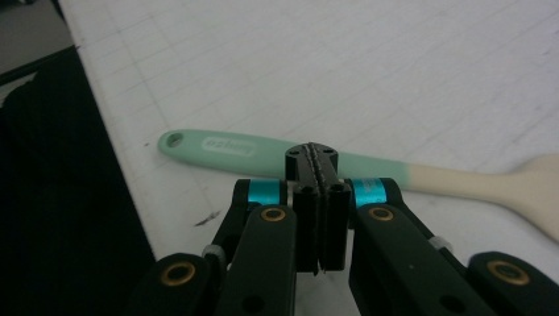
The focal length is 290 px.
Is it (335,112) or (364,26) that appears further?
(364,26)

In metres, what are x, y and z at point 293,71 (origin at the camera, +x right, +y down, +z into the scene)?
(0.008, -0.046, 0.153)

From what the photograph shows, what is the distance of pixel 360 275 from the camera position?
70 mm

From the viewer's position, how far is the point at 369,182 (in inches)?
3.20

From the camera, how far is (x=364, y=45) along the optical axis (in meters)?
0.158

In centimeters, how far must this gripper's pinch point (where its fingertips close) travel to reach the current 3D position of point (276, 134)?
2.8

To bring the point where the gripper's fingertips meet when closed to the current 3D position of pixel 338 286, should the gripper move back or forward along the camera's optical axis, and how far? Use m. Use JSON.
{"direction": "back", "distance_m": 0.026}

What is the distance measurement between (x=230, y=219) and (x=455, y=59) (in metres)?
0.142

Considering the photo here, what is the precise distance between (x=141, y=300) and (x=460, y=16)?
20.2 cm

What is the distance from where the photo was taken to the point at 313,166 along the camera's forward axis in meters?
0.089

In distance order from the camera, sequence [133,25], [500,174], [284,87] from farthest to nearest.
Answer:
[133,25], [284,87], [500,174]

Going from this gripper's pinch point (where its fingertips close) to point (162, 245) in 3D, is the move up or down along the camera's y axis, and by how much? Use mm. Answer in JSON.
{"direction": "down", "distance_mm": 27}

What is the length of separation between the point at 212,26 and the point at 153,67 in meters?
0.046

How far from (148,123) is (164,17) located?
91mm

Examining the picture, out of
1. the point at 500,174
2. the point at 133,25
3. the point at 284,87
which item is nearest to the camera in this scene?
the point at 500,174

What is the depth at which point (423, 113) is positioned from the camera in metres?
0.130

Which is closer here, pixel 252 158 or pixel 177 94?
pixel 252 158

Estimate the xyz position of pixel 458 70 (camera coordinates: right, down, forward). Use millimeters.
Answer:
(89, -44, 142)

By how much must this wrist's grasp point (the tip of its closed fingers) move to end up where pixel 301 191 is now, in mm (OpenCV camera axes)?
(-3, 3, -36)

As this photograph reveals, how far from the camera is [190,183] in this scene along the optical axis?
0.123 m

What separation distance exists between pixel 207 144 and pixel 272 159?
0.036m

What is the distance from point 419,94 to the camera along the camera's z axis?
0.448 ft

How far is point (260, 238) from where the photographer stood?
60 mm

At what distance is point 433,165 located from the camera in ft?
0.384

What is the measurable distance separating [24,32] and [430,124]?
2073 millimetres

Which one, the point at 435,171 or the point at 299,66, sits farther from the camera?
the point at 299,66

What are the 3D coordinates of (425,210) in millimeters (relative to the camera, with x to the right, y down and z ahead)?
(57, 20, 110)
